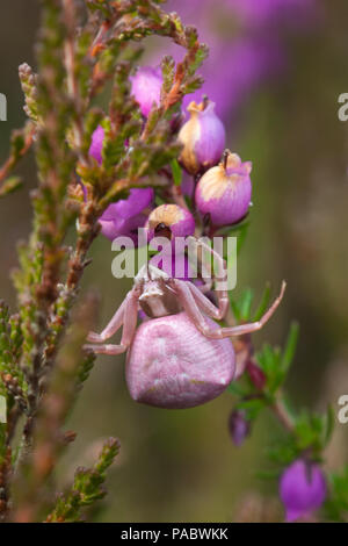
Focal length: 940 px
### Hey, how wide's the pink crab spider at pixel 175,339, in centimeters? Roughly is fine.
My estimate is 1 centimeter.

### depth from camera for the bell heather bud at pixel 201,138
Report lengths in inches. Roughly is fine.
Close to 3 inches.

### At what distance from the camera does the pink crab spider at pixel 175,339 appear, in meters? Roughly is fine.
The camera is 0.06 meters from the pink crab spider at pixel 175,339.

